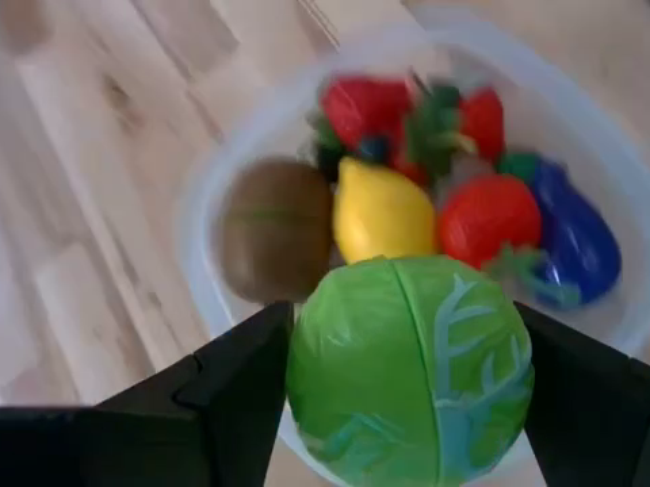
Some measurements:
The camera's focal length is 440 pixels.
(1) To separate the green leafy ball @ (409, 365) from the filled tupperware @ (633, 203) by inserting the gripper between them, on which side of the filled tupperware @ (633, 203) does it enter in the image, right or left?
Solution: left
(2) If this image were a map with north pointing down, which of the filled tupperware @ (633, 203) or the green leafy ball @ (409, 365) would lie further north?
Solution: the green leafy ball
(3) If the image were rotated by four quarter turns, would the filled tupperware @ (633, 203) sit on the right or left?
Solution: right
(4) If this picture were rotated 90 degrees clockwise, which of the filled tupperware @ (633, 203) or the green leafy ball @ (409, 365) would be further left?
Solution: the green leafy ball
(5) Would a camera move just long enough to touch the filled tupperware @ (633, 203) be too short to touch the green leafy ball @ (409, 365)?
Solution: no
